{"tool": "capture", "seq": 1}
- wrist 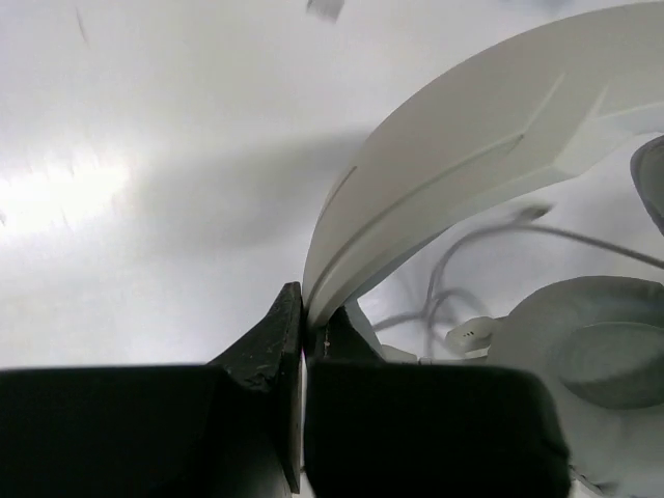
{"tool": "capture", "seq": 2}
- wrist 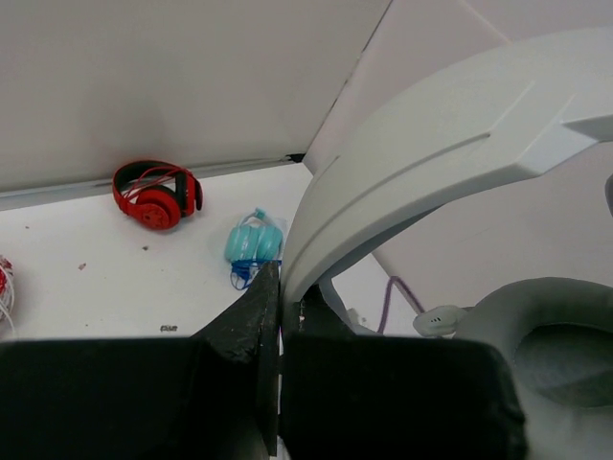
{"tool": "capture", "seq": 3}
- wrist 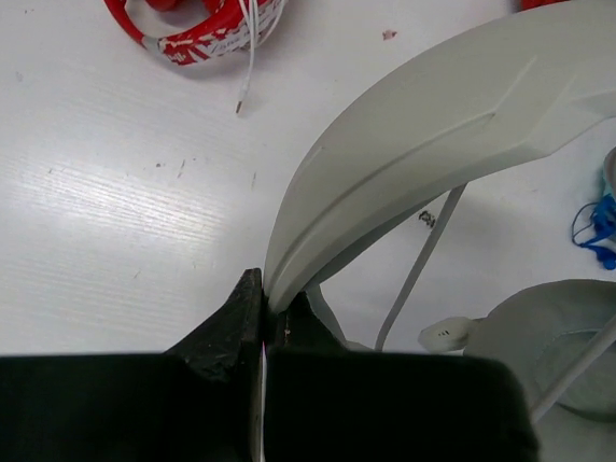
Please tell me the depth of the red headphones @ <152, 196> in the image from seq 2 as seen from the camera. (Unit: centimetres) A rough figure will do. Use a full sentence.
Relative to the camera, the red headphones @ <152, 196> in the image from seq 2 sits at a depth of 70 cm.
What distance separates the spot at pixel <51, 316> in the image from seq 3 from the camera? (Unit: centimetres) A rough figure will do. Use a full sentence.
Measured from the camera, the spot at pixel <51, 316> in the image from seq 3 is 35 cm away.
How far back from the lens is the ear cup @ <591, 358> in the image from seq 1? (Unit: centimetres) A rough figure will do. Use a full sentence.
The ear cup @ <591, 358> in the image from seq 1 sits 17 cm from the camera.
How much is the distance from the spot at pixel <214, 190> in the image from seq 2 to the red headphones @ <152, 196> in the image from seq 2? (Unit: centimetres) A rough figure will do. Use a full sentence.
The distance separating the spot at pixel <214, 190> in the image from seq 2 and the red headphones @ <152, 196> in the image from seq 2 is roughly 20 cm.
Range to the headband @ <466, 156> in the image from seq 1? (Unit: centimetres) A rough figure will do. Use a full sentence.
The z-distance from the camera to the headband @ <466, 156> in the image from seq 1 is 8 cm.
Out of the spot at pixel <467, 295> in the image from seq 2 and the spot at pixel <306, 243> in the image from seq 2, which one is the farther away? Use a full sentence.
Of the spot at pixel <467, 295> in the image from seq 2 and the spot at pixel <306, 243> in the image from seq 2, the one sitting further away is the spot at pixel <467, 295> in the image from seq 2.
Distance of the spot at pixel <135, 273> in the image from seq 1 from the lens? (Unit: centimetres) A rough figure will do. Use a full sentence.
From the lens, the spot at pixel <135, 273> in the image from seq 1 is about 28 cm away.
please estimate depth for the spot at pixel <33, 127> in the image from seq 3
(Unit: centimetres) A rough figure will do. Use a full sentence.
The spot at pixel <33, 127> in the image from seq 3 has a depth from the camera of 35 cm.
